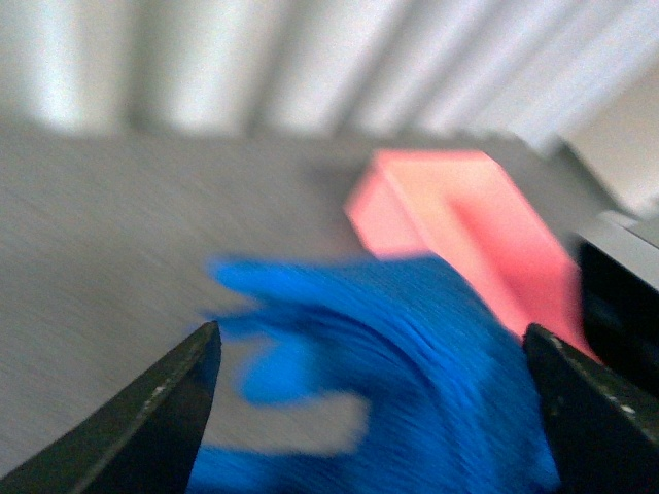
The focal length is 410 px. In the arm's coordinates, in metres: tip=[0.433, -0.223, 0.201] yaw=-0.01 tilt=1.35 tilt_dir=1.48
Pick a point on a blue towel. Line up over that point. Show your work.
Blue towel: at (399, 333)
Where the gripper would land: (365, 339)
Error right in the picture ≈ 0.006 m
Error up in the picture ≈ -0.001 m
Picture right, in the arm's axes = (cos(yaw), sin(yaw)) = (cos(-0.01), sin(-0.01)) = (1.000, -0.010)
Picture up, in the arm's axes = (-sin(yaw), cos(yaw)) = (0.010, 1.000)
Move = error right · picture right + error up · picture up = 0.006 · (1.000, -0.010) + (-0.001) · (0.010, 1.000) = (0.006, -0.001) m
Goal = tip + move = (0.433, -0.223) + (0.006, -0.001) = (0.439, -0.224) m
Distance to move = √(0.006² + (-0.001)²) = 0.006 m
Lined up to begin with (within 0.02 m)? 0.006 < 0.02, so yes
